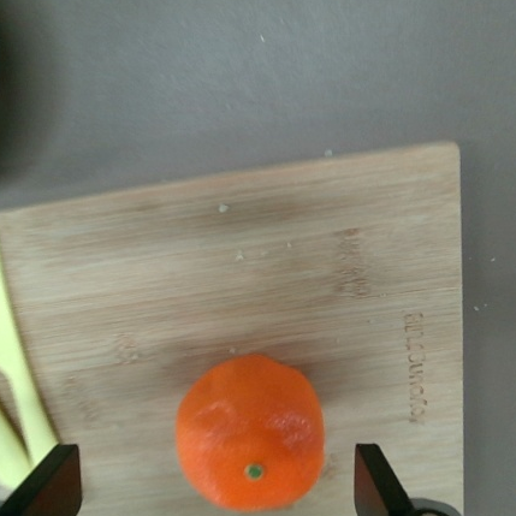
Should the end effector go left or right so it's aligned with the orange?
right
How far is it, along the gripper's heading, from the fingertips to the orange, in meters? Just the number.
0.036
